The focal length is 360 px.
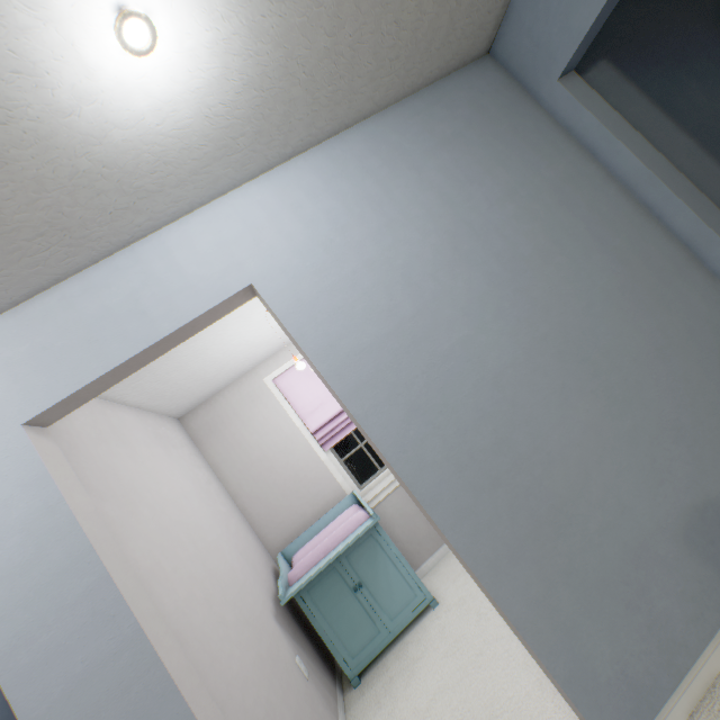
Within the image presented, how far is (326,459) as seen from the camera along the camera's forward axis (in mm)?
3418

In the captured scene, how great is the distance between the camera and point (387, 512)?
3355mm

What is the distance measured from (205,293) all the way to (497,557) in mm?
1438

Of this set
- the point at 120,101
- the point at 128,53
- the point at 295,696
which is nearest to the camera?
the point at 128,53

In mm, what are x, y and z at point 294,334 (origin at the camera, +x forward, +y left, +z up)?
(1383, 253, 97)

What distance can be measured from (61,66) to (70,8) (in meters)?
0.13

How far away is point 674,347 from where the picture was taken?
1542 millimetres

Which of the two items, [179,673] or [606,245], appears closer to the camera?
[179,673]

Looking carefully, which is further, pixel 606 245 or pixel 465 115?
pixel 465 115

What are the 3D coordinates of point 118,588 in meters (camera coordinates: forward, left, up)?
(1.11, 0.75, -0.71)

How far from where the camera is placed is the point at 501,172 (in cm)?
169

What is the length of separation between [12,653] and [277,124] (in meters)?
1.92

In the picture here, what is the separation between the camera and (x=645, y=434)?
1.42 metres

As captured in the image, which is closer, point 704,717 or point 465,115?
point 704,717

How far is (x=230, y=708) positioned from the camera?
1.42 m

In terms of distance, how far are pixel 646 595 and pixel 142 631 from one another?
1679 mm

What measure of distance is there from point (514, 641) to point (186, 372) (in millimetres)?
2654

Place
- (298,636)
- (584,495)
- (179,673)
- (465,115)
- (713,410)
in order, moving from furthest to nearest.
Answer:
(298,636)
(465,115)
(713,410)
(584,495)
(179,673)

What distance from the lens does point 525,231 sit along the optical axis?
63.7 inches

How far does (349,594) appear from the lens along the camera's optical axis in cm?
267

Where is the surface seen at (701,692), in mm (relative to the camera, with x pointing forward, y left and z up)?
(1207, -1145, -1115)

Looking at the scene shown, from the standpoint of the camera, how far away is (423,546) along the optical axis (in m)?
3.31

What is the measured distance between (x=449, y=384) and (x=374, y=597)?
2128mm
